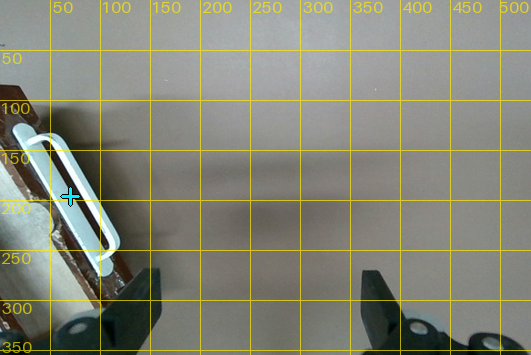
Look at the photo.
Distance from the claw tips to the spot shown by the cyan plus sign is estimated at 372 mm.
